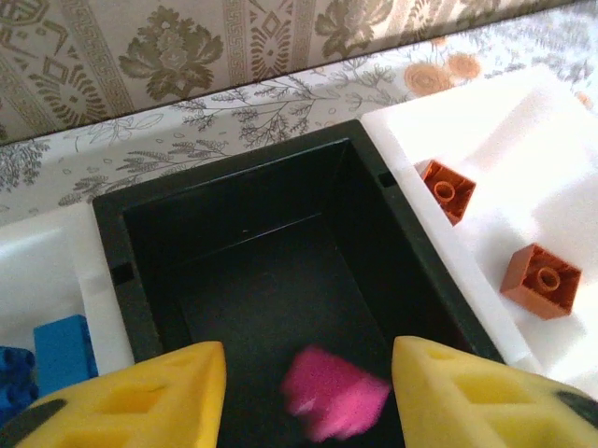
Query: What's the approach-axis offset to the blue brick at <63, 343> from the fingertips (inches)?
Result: Looking down the gripper's axis, the fingertips are behind the blue brick at <63, 343> by 2.0 inches.
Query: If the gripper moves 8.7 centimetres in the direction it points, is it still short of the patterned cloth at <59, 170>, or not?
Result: Yes.
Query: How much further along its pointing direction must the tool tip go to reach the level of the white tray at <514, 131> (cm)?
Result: Along the gripper's pointing direction, the white tray at <514, 131> lies ahead of the fingertips by 15.6 centimetres.
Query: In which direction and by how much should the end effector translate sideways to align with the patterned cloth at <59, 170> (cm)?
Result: With respect to the gripper tips, the lateral displacement of the patterned cloth at <59, 170> is 15.6 centimetres left.
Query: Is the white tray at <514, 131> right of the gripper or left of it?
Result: In the photo, the white tray at <514, 131> is found to the right of the gripper.
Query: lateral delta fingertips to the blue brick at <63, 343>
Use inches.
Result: Taken left-right from the claw, the blue brick at <63, 343> is located 4.2 inches left.
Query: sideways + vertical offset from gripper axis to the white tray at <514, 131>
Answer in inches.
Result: The alignment correction needed for the white tray at <514, 131> in the tool frame is 5.0 inches right and 1.1 inches up.
